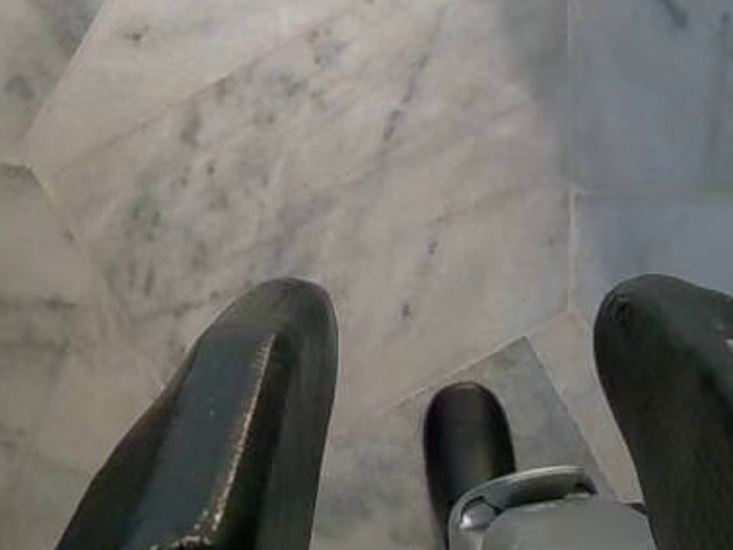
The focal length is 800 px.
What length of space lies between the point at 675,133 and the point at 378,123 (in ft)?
0.820

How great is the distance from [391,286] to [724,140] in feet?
0.997

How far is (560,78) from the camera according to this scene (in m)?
0.652

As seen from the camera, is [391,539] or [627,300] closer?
[627,300]

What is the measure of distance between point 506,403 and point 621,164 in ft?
0.725

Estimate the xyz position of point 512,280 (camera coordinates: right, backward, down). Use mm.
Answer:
(122, -649, 5)

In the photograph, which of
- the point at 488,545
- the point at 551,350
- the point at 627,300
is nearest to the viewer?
the point at 627,300

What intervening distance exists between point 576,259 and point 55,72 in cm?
47.6

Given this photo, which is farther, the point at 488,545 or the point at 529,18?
the point at 529,18

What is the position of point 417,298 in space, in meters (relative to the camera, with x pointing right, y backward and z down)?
(0.043, -0.657, 0.019)

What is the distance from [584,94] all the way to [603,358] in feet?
1.931

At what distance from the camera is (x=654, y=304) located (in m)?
0.087

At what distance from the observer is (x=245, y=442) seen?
67 millimetres

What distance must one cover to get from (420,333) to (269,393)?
587mm

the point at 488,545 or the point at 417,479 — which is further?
the point at 417,479

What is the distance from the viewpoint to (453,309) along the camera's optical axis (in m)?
0.653

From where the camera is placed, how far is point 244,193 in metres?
0.676

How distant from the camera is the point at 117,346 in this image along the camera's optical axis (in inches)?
26.88

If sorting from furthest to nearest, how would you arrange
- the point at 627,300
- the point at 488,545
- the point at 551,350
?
the point at 551,350 > the point at 488,545 > the point at 627,300

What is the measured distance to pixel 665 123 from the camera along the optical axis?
64.2 cm

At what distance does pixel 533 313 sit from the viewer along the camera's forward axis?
64.6 centimetres

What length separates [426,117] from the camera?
66.3 centimetres

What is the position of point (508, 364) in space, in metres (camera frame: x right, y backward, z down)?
(0.118, -0.647, 0.074)
